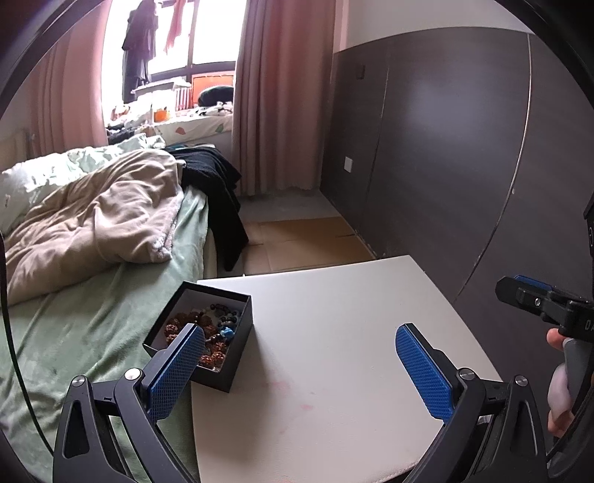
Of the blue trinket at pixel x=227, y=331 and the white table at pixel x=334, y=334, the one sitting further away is the white table.
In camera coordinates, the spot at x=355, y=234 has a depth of 1.36 m.
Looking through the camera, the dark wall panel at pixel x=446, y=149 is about 0.62 m away.
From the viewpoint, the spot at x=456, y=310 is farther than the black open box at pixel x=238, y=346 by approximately 0.42 m.
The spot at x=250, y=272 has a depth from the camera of 1.05 m.
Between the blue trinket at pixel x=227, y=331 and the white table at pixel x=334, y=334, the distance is 0.16 m.
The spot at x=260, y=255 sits 1.15 m from the camera.
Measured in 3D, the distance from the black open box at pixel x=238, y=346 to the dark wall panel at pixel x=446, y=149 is 0.86 m.
